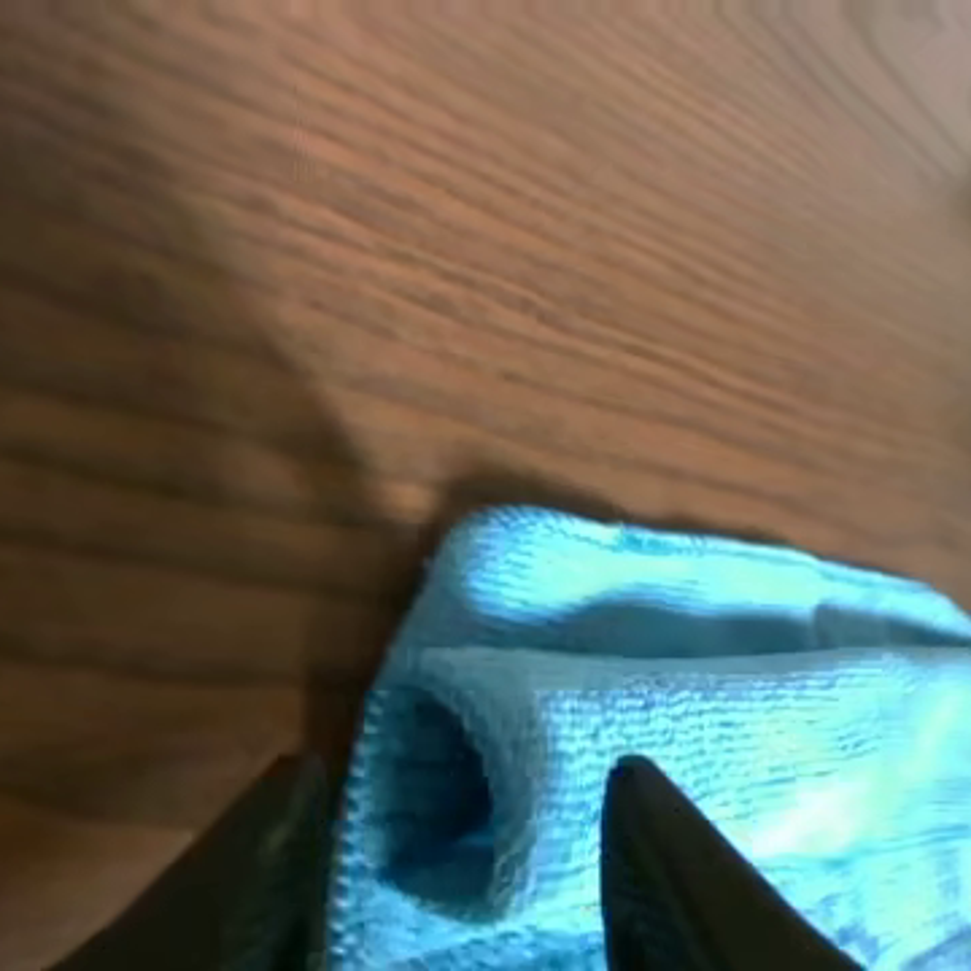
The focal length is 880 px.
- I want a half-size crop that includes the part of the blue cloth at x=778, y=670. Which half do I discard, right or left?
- Left
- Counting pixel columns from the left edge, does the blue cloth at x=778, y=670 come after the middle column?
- Yes
